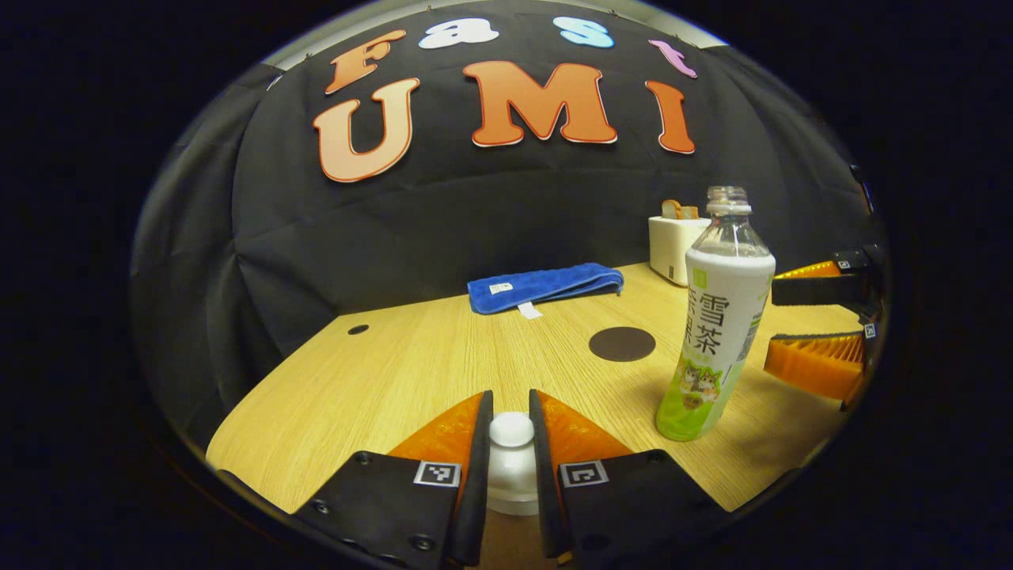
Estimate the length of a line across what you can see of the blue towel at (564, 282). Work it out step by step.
Actual span ≈ 37.2 cm
Opposite edges: (469, 299), (621, 273)
Apparent span = sqrt((621 - 469)^2 + (299 - 273)^2) = 154 px
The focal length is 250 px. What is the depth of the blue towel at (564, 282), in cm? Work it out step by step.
Depth = focal length * actual span / apparent span = 250 * 37.2 / 154 = 60.4 cm
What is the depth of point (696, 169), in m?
0.55
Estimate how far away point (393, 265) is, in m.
0.63
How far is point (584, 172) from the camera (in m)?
0.56
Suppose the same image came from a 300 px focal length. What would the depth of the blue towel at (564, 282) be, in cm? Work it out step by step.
Depth = focal length * actual span / apparent span = 300 * 37.2 / 154 = 72.5 cm
